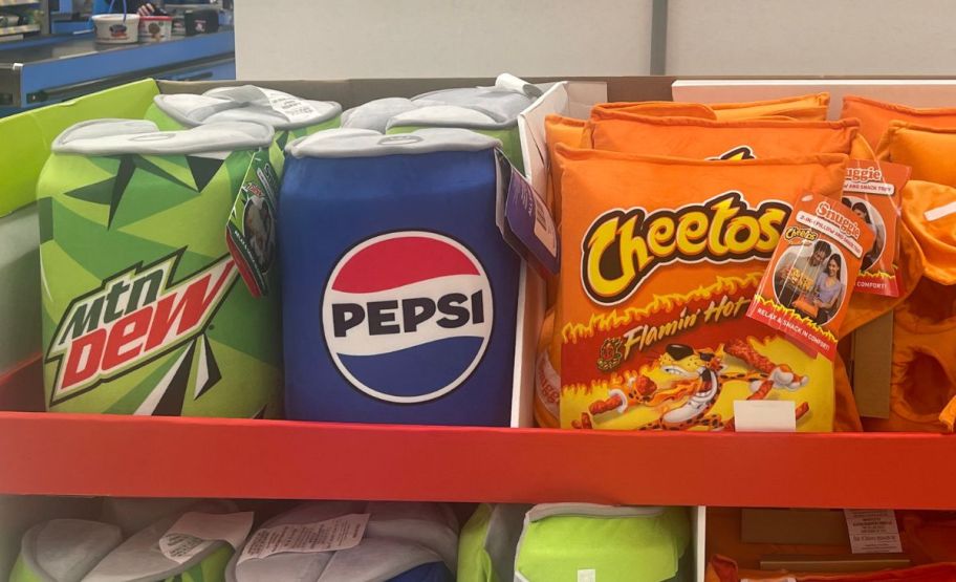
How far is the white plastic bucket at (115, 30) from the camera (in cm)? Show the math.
Opposite edges: (94, 29), (138, 28)
Real span ≈ 25.2 cm
Apparent span = sqrt((138 - 94)^2 + (29 - 28)^2) = 44 px
Focal length ≈ 1000 px
Depth = focal length * real span / apparent span = 1000 * 25.2 / 44 = 572.7 cm
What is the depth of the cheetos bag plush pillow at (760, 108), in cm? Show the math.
Opposite edges: (716, 117), (829, 105)
Real span ≈ 19.8 cm
Apparent span = sqrt((829 - 716)^2 + (117 - 105)^2) = 114 px
Depth = focal length * real span / apparent span = 1000 * 19.8 / 114 = 173.7 cm
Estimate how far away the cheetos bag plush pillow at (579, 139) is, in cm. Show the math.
Opposite edges: (553, 215), (713, 111)
Real span ≈ 31.3 cm
Apparent span = sqrt((713 - 553)^2 + (215 - 111)^2) = 191 px
Depth = focal length * real span / apparent span = 1000 * 31.3 / 191 = 163.9 cm
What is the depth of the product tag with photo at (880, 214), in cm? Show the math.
Opposite edges: (878, 160), (865, 293)
Real span ≈ 18.2 cm
Apparent span = sqrt((878 - 865)^2 + (293 - 160)^2) = 134 px
Depth = focal length * real span / apparent span = 1000 * 18.2 / 134 = 135.8 cm
